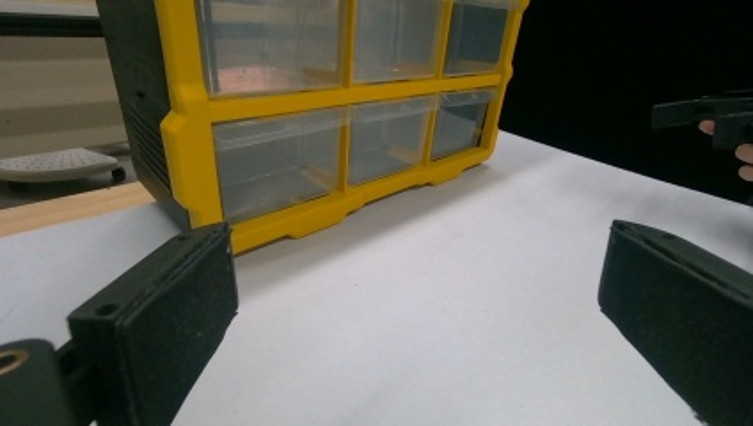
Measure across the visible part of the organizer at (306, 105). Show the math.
Physical size ≈ 40.9 cm
Edges: (126, 126), (496, 126)
Apparent size = 496 - 126 = 370 px
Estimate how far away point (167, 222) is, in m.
0.337
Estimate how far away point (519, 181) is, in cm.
48.6
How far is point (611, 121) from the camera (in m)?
0.850
